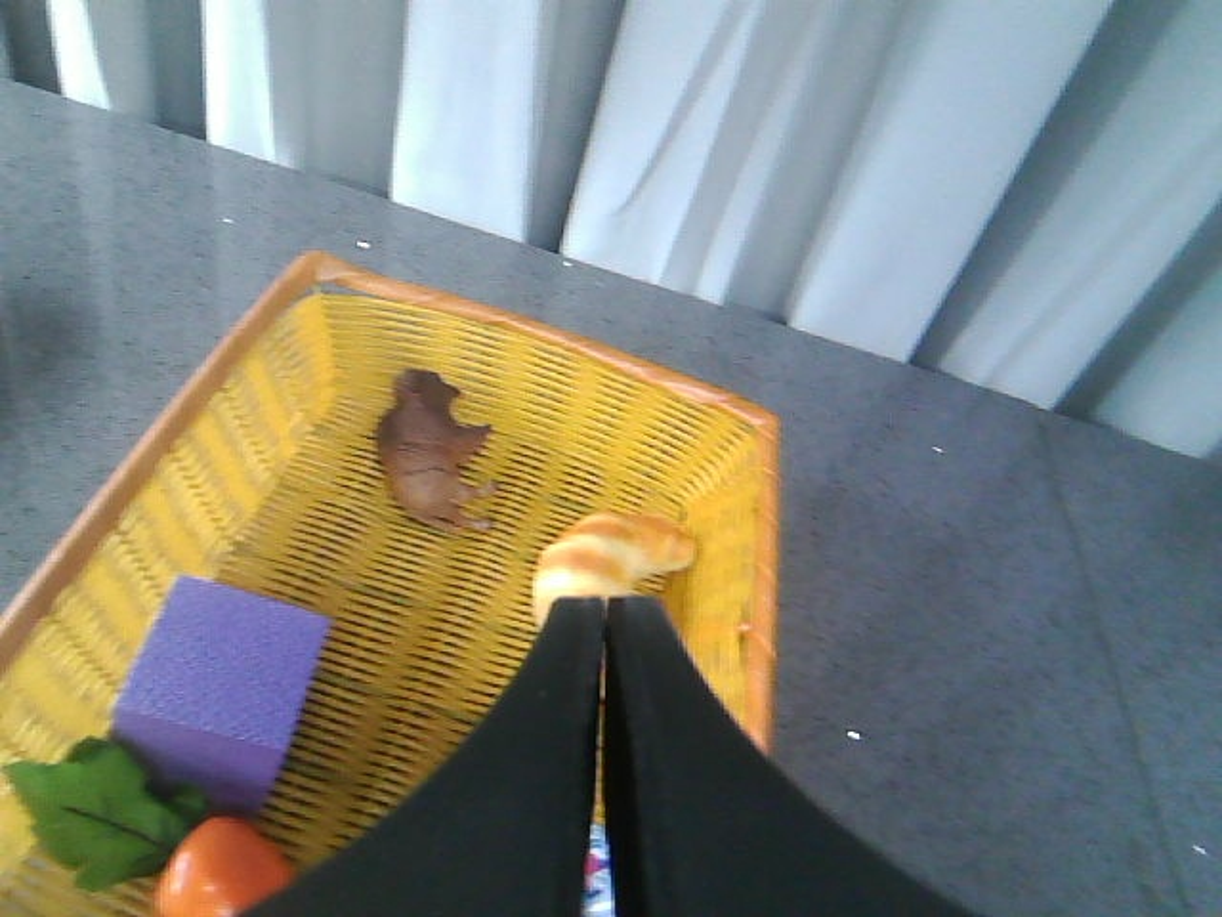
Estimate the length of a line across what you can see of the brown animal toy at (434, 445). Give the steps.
Physical size ≈ 8.8 cm
Edges: (427, 371), (442, 527)
Apparent size = √((442 - 427)² + (527 - 371)²) = 157 px
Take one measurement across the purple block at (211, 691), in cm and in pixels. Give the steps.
Physical size ≈ 5.9 cm
Edges: (136, 664), (295, 721)
Apparent size = √((295 - 136)² + (721 - 664)²) = 169 px
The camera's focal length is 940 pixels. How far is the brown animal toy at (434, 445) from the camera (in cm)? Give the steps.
Distance = focal length · physical size / apparent size = 940 · 8.8 / 157 = 52.7 cm
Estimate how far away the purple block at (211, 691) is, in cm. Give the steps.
Distance = focal length · physical size / apparent size = 940 · 5.9 / 169 = 32.8 cm
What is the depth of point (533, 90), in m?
0.625
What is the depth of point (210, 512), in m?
0.441
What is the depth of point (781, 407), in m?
0.657
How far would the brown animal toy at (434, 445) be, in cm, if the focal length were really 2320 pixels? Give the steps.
Distance = focal length · physical size / apparent size = 2320 · 8.8 / 157 = 130.0 cm
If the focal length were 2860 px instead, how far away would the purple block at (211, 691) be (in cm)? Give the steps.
Distance = focal length · physical size / apparent size = 2860 · 5.9 / 169 = 99.8 cm
